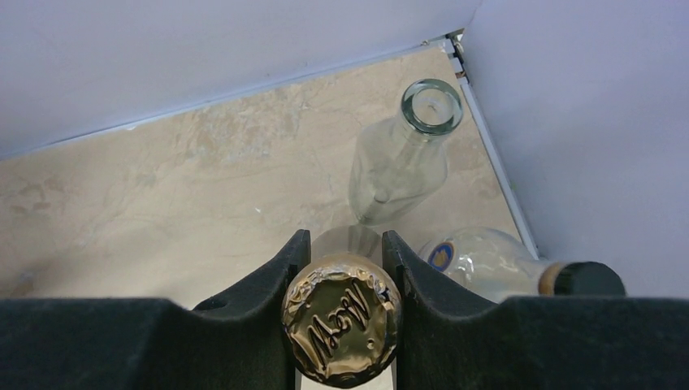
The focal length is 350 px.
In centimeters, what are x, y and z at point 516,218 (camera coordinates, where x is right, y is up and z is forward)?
(20.8, -2.2, 44.2)

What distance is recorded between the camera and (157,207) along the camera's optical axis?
402mm

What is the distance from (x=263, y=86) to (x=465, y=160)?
0.869ft

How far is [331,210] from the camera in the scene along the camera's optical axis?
41.2 centimetres

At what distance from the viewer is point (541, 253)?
453 mm

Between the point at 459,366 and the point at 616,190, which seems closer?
the point at 459,366

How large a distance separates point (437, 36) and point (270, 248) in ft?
1.15

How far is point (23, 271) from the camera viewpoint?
14.98 inches

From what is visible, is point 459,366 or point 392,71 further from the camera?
point 392,71

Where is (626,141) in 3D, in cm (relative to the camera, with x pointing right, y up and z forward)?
(23.7, 5.1, 30.0)

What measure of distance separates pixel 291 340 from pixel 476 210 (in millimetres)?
374

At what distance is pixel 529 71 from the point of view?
1.274 ft

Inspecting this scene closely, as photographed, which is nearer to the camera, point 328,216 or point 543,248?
point 328,216

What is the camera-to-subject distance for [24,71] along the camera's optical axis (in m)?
0.31

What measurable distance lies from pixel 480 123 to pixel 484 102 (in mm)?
42

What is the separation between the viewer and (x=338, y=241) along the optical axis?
0.41 meters

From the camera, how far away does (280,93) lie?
0.44 m

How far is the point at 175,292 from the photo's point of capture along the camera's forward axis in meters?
0.39

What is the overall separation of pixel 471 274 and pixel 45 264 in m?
0.44

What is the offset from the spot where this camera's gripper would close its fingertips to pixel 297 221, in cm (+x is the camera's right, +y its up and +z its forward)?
(-6.0, -0.8, 25.8)

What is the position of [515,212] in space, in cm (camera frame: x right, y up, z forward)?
(20.9, -1.5, 44.7)

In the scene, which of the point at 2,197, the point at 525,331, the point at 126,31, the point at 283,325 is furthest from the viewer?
the point at 2,197

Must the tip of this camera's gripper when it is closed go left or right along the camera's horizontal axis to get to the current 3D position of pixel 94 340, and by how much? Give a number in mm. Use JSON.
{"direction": "left", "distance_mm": 22}

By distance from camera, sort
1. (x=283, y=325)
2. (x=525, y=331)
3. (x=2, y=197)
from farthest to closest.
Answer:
(x=2, y=197) → (x=283, y=325) → (x=525, y=331)

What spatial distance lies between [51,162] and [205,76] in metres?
0.21

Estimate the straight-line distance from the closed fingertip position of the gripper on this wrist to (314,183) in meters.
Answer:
0.27

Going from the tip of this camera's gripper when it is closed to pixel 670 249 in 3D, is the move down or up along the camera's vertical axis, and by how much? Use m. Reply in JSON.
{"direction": "down", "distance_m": 0.025}
